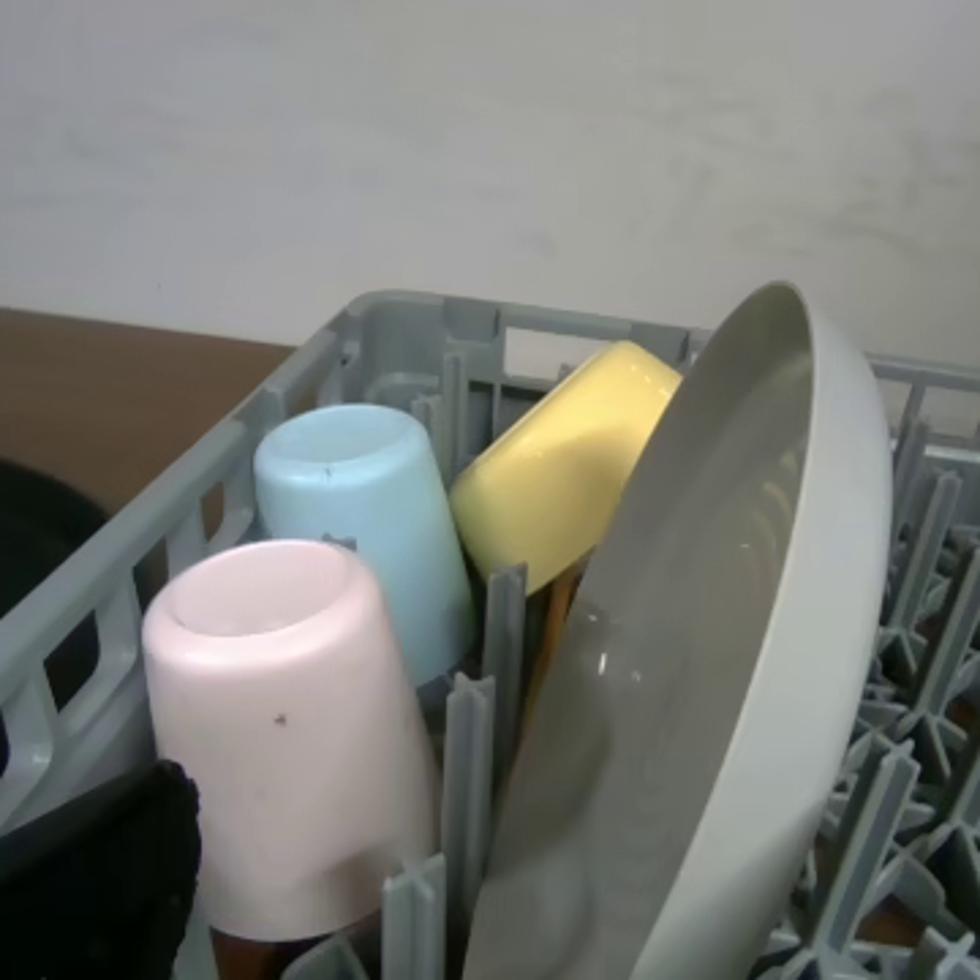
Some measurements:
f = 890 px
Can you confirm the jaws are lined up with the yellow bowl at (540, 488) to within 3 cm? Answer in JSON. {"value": false}
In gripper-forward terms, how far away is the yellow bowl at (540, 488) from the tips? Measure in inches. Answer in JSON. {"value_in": 8.4}
